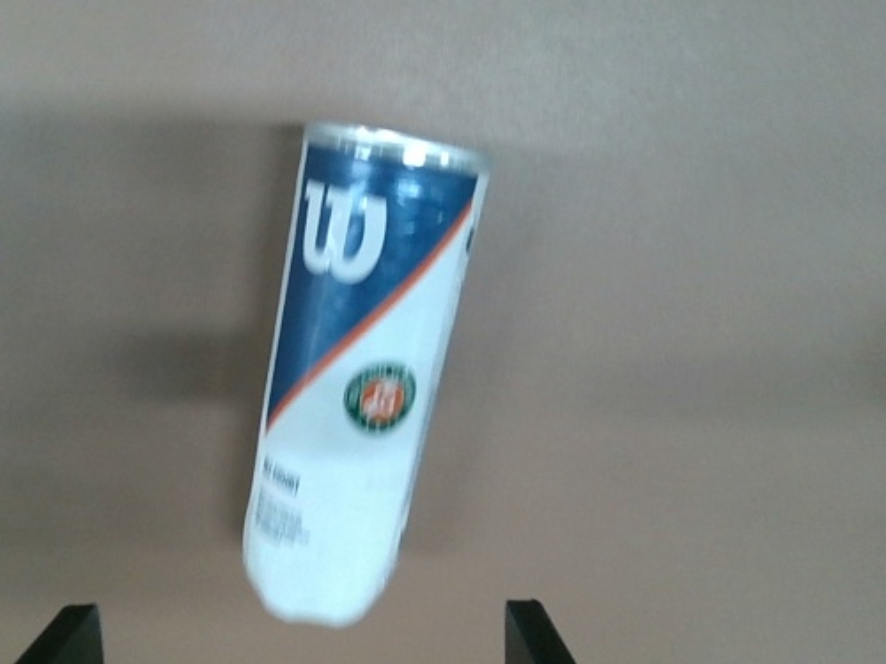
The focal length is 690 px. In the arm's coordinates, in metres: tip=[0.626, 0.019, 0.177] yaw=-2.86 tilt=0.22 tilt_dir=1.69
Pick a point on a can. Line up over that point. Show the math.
Can: at (387, 200)
Where the gripper would land: (328, 425)
Gap right in the image ~ 0.023 m
Gap up in the image ~ 0.086 m
Image right, in the arm's axes = (cos(yaw), sin(yaw)) = (cos(-2.86), sin(-2.86)) = (-0.961, -0.278)
Image up, in the arm's axes = (-sin(yaw), cos(yaw)) = (0.278, -0.961)
Move = gap right * image right + gap up * image up = 0.023 * (-0.961, -0.278) + 0.086 * (0.278, -0.961) = (0.002, -0.089) m
Goal = tip + move = (0.626, 0.019) + (0.002, -0.089) = (0.628, -0.070) m
Distance to move = sqrt(0.002**2 + (-0.089)**2) = 0.089 m
Lined up before moving (within 0.02 m)? 0.089 >= 0.02, so no
